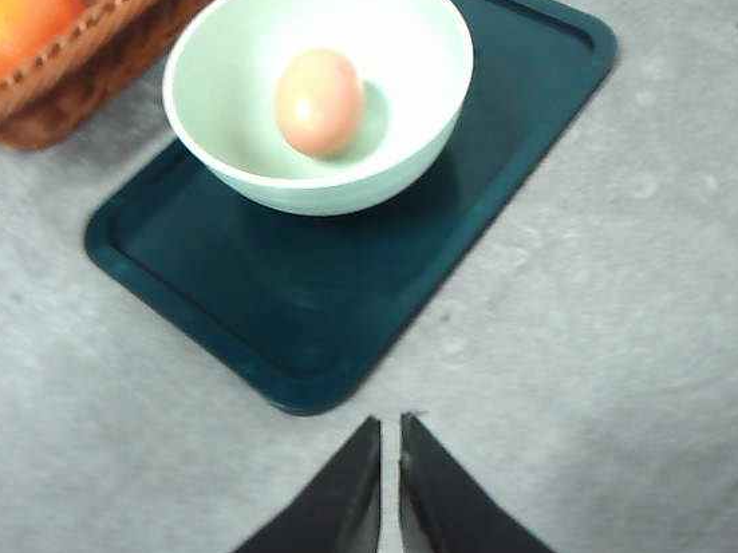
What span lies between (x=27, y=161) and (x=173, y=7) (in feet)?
0.38

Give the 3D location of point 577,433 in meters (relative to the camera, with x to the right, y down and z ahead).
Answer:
(0.084, 0.063, 0.241)

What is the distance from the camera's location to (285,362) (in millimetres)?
263

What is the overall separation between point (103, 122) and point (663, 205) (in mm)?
298

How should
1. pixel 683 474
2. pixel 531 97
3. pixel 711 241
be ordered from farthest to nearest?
pixel 531 97, pixel 711 241, pixel 683 474

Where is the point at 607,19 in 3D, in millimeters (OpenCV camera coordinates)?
(135, -146, 345)

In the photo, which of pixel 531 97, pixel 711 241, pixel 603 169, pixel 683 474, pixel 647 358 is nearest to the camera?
pixel 683 474

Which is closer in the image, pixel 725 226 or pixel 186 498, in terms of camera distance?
pixel 186 498

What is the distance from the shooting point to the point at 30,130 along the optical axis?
1.017 ft

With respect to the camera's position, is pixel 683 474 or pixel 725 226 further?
pixel 725 226

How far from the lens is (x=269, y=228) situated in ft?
0.98

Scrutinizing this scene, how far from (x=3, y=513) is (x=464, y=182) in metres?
0.25

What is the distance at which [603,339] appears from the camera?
0.26 m

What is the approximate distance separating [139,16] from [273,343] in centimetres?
18.8

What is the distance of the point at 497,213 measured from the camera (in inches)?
11.43

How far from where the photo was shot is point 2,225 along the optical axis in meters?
0.32

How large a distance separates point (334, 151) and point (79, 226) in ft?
0.45

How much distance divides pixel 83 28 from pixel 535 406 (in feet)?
0.86

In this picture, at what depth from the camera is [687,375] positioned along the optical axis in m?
0.25

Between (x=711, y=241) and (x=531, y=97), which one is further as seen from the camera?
(x=531, y=97)

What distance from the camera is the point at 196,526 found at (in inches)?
9.41

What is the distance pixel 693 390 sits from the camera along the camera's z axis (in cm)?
24.4

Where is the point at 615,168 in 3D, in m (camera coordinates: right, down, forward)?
(0.122, -0.054, 0.298)
